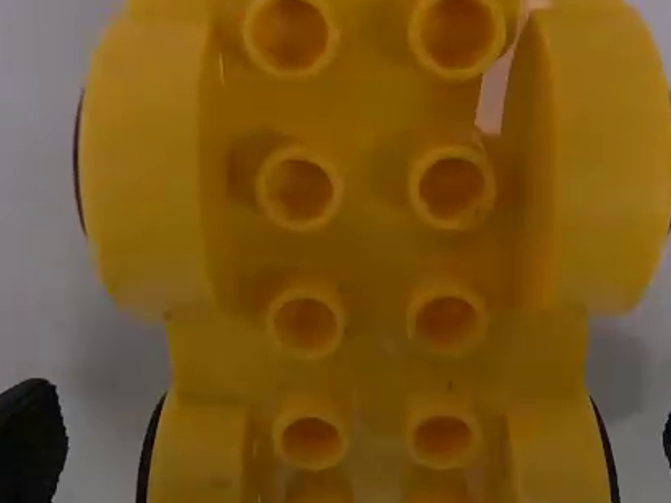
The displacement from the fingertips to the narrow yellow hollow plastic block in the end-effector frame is 1 mm to the right, 33 mm up and 11 mm back.
